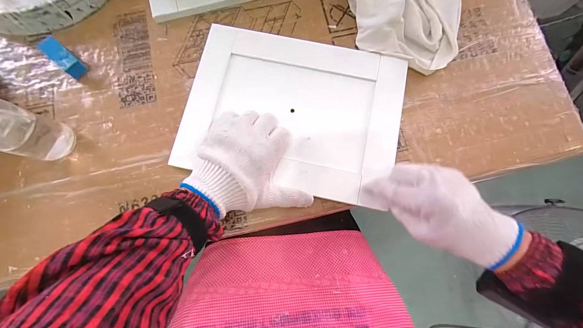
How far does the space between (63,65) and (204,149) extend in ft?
0.77

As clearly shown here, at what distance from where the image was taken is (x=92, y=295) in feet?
0.54

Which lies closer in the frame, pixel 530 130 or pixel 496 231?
pixel 496 231

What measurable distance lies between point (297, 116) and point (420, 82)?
0.18 metres

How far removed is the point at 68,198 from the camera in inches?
12.94

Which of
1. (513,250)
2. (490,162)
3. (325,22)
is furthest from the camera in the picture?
(325,22)

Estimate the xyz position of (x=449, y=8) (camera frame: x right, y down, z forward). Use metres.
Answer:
(0.227, -0.223, 0.365)

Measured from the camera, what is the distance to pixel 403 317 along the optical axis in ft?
1.26

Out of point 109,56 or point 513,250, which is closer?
point 513,250

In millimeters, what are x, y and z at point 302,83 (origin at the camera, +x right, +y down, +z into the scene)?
(16, -114, 361)

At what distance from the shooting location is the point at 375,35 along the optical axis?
0.36 metres

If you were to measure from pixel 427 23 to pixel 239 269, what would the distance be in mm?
448

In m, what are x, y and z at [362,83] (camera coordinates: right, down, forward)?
(0.100, -0.113, 0.357)

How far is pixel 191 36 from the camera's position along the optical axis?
0.38 metres

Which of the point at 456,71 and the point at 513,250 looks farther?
the point at 456,71

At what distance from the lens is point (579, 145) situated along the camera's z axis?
343 millimetres

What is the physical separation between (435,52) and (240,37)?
280 millimetres

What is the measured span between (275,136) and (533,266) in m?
0.28

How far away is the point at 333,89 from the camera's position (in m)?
0.36

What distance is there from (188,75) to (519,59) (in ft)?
1.57

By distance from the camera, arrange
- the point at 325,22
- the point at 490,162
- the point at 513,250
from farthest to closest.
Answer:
the point at 325,22 → the point at 490,162 → the point at 513,250

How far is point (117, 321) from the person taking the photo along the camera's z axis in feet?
0.54

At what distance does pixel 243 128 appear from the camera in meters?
0.29
